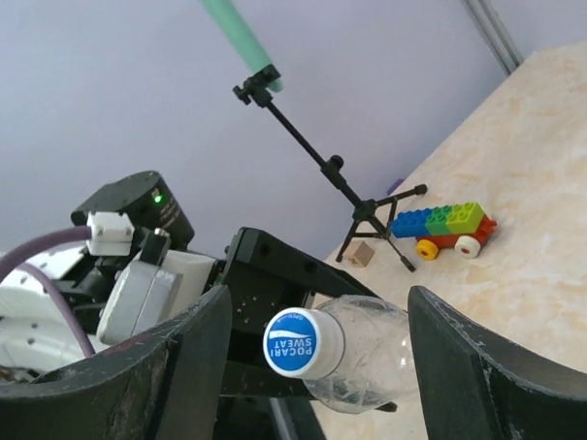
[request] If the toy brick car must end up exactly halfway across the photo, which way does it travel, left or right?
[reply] left
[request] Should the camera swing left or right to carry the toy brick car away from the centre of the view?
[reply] left
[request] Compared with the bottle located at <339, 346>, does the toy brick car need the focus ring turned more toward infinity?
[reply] yes
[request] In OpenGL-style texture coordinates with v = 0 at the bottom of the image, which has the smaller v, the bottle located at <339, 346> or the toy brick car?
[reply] the bottle
